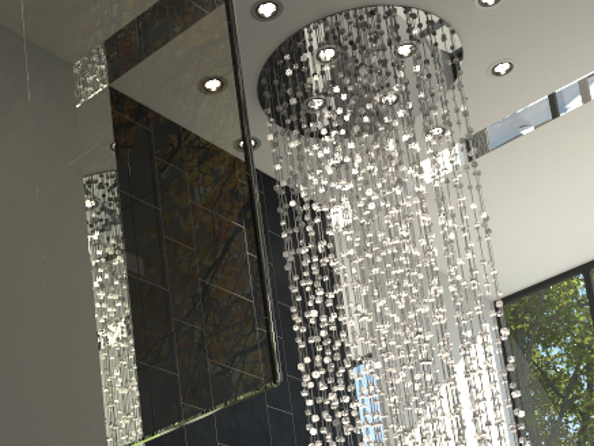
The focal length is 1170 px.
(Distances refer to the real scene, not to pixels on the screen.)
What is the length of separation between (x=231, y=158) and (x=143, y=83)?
0.15 m

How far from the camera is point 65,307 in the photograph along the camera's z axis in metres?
1.13

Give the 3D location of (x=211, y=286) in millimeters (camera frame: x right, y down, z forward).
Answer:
(-72, 52, 1017)

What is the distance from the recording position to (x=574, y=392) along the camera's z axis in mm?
10541

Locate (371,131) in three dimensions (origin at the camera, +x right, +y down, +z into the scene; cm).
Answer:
(48, -56, 822)

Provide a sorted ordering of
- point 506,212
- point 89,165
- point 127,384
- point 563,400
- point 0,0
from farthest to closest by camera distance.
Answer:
point 563,400, point 506,212, point 0,0, point 89,165, point 127,384

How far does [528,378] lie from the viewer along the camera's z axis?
428 inches

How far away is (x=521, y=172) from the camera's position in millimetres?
9386

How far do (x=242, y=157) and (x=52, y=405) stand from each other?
0.29 metres

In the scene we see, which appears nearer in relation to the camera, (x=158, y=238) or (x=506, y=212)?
(x=158, y=238)

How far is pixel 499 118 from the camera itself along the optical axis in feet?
28.6

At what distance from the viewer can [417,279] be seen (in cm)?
681

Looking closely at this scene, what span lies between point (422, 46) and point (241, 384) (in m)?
7.08

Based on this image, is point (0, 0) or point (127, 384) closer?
point (127, 384)

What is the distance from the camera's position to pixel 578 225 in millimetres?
10250

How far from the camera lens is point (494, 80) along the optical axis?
8336 mm

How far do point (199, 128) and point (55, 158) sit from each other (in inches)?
7.6

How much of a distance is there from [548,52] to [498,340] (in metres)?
2.22

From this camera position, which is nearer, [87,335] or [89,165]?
[87,335]

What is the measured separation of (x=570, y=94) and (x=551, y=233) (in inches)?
77.1

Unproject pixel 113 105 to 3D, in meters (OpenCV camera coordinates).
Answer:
(-0.17, -0.11, 1.17)

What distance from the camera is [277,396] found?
25.9 feet

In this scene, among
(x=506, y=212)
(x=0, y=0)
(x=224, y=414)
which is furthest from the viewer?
(x=506, y=212)
